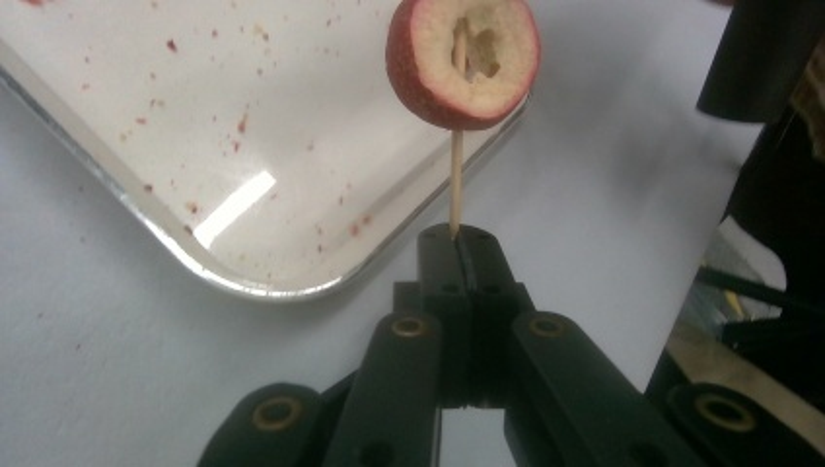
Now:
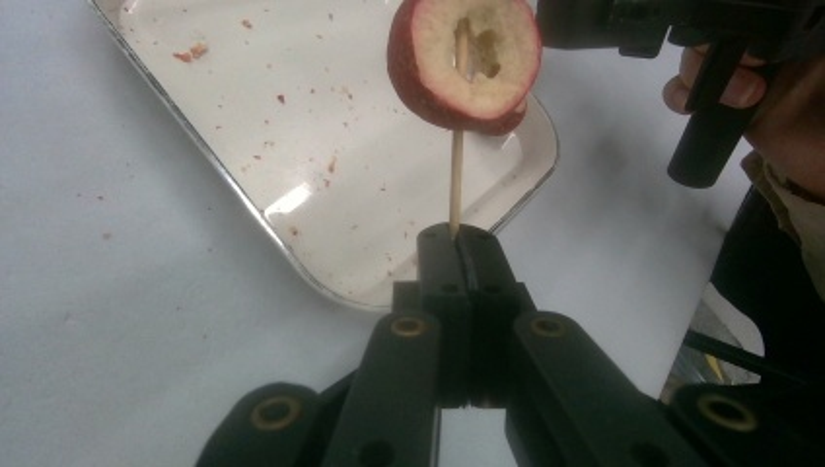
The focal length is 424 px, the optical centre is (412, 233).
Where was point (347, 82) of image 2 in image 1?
[261, 20]
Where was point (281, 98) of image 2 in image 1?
[171, 44]
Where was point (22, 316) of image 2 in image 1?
out of view
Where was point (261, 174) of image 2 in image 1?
[147, 141]
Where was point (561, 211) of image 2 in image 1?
[541, 157]
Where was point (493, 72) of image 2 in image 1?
moved
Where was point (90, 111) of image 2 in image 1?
out of view
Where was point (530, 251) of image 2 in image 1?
[502, 208]
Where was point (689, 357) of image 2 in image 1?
[707, 294]
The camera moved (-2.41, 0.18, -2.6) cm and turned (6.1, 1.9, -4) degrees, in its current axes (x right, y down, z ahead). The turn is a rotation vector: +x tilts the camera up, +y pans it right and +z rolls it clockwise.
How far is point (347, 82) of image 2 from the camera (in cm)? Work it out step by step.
In image 1: (261, 20)
Lens distortion: small
With the camera's turn undone = (261, 20) rotated by (-6.1, -1.9, 4) degrees = (266, 62)
Parallax in x = 266 − 347 = -81 px
Pixels from centre = 266 − 412 = -146 px
Depth = (focal length × move right − pixels from centre × move ahead) / parallax = (424 × (-2.41) − (-146) × (-2.6)) / (-81) = (-1021.84 − 379.6) / (-81) = -1401.44 / (-81) = 17.3 cm
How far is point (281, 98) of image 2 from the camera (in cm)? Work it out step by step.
In image 1: (171, 44)
Lens distortion: small
With the camera's turn undone = (171, 44) rotated by (-6.1, -1.9, 4) degrees = (175, 77)
Parallax in x = 175 − 281 = -106 px
Pixels from centre = 175 − 412 = -237 px
Depth = (focal length × move right − pixels from centre × move ahead) / parallax = (424 × (-2.41) − (-237) × (-2.6)) / (-106) = (-1021.84 − 616.2) / (-106) = -1638.04 / (-106) = 15.5 cm
